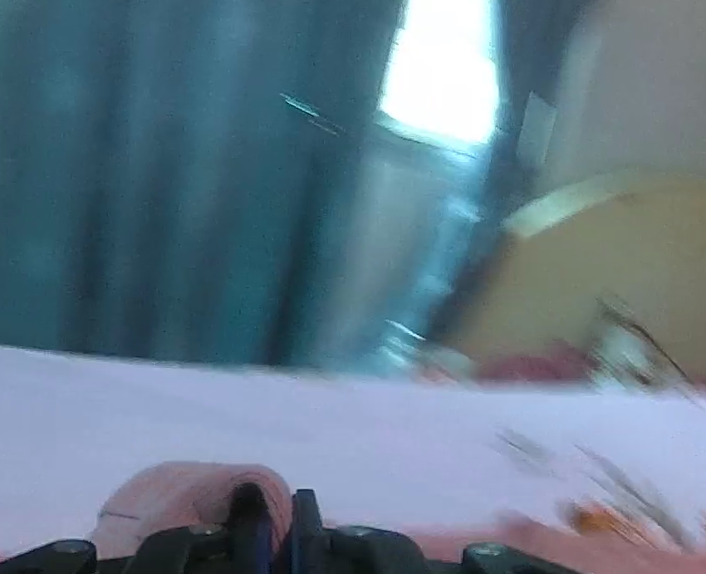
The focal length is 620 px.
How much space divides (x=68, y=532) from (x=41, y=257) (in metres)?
1.008

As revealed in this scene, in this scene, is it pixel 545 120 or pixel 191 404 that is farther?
pixel 545 120

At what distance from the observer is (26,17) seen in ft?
3.326

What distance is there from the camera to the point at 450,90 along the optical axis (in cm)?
136.1

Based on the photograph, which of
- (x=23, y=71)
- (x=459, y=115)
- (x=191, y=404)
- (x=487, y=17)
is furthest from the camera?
(x=459, y=115)

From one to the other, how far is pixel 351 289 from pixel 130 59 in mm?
690

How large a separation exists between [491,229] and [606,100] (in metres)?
0.504

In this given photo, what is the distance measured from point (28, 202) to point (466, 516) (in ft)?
3.522

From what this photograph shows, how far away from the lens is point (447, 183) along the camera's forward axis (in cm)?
144.0

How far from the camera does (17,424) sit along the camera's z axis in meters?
0.363

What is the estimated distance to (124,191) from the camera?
1.171 metres

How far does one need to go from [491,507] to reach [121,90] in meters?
1.042

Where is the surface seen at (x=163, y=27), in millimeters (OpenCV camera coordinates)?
(-356, -518, 1100)

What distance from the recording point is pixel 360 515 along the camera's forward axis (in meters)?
0.371

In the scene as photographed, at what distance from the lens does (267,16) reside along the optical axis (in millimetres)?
1144

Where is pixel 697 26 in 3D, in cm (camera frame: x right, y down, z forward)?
(98.5, -75.6, 144.5)

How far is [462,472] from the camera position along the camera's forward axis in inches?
17.62

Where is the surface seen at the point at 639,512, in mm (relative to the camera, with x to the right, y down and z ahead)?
(243, 178, 451)

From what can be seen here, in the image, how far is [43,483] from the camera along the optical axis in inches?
12.43

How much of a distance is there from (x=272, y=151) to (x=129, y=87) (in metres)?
0.316

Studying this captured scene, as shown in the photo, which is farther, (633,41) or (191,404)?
(633,41)

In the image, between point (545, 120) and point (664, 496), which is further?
point (545, 120)

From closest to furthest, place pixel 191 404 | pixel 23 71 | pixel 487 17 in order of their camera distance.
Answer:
pixel 191 404 < pixel 23 71 < pixel 487 17
